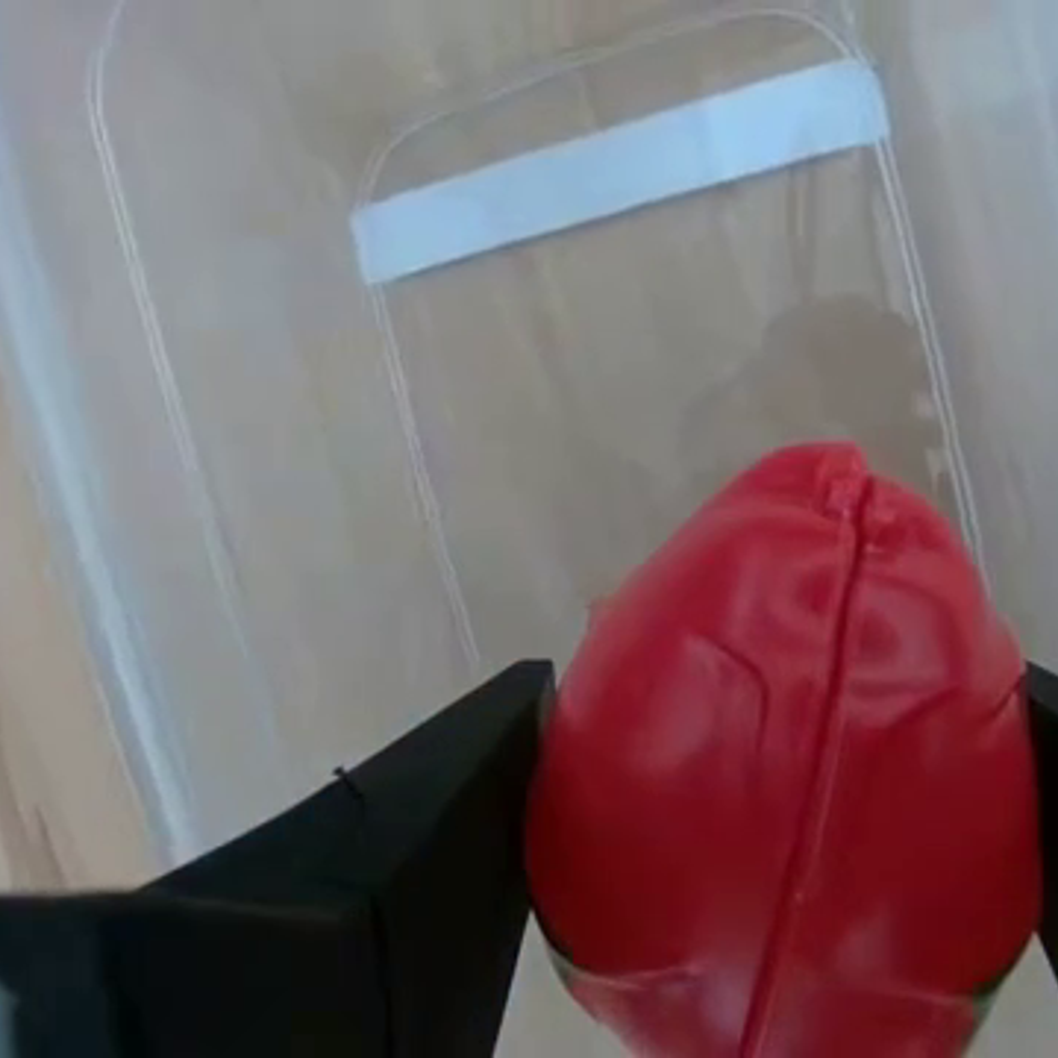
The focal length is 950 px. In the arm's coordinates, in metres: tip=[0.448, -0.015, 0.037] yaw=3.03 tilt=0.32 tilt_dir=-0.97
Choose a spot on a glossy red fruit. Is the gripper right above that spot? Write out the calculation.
Glossy red fruit: pixel (780, 850)
Spot straight below the gripper: (763, 695)
Offset right in the image ≈ 0.006 m
Offset up in the image ≈ 0.000 m
Image right, in the arm's axes = (cos(yaw), sin(yaw)) = (cos(3.03), sin(3.03)) = (-0.994, 0.111)
Image up, in the arm's axes = (-sin(yaw), cos(yaw)) = (-0.111, -0.994)
Move = offset right * image right + offset up * image up = 0.006 * (-0.994, 0.111) + 0.000 * (-0.111, -0.994) = (-0.006, 0.001) m
Goal = tip + move = (0.448, -0.015) + (-0.006, 0.001) = (0.442, -0.014) m
Length of the move = sqrt((-0.006)^2 + 0.001^2) = 0.006 m
Lined up (within 0.02 m)? 0.006 < 0.02, so yes
